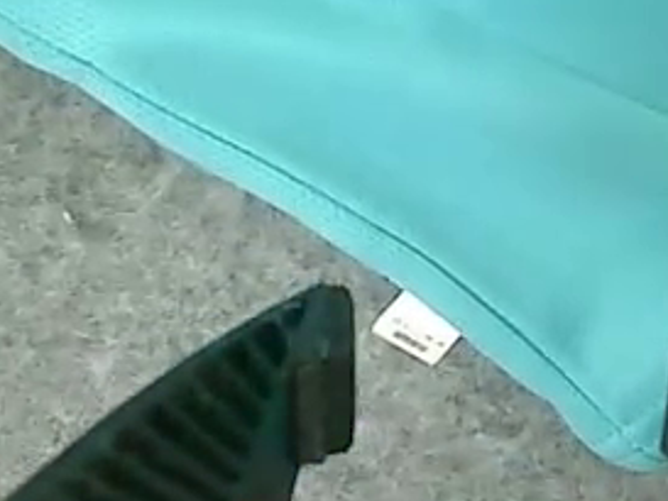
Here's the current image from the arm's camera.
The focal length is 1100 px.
nearer the camera, point x=334, y=355 or point x=541, y=23: point x=334, y=355
true distance point x=174, y=389 to point x=400, y=257 (inches): 3.2
distance from camera to point x=529, y=20 (inches): 7.0
nearer of point x=174, y=389 and point x=400, y=257: point x=174, y=389
